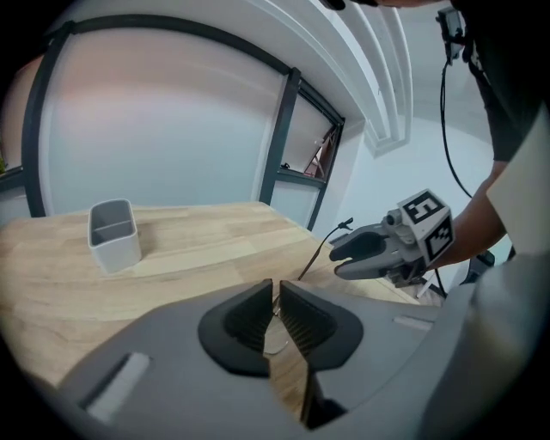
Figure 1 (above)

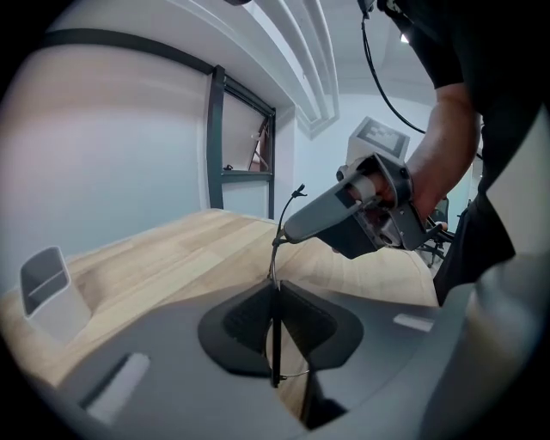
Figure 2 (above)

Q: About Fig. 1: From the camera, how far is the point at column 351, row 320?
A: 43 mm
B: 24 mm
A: A
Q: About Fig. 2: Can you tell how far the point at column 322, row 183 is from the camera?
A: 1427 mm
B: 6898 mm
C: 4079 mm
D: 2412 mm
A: D
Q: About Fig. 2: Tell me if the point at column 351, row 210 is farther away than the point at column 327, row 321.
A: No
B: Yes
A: B
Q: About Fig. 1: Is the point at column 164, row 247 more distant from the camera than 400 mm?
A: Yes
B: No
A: B
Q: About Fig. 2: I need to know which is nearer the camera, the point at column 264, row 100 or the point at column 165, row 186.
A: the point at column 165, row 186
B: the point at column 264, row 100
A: A
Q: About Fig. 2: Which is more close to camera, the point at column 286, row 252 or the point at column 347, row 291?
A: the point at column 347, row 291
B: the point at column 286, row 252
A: A
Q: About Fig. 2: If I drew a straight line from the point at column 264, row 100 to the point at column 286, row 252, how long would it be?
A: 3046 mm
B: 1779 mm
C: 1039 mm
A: B
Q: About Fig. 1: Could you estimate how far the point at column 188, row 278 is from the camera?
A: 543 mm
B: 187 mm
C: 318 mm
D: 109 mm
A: B
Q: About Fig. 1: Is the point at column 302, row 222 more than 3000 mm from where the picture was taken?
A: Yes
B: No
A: B
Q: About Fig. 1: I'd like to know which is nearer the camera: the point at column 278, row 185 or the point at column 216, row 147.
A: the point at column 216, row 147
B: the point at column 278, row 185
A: A
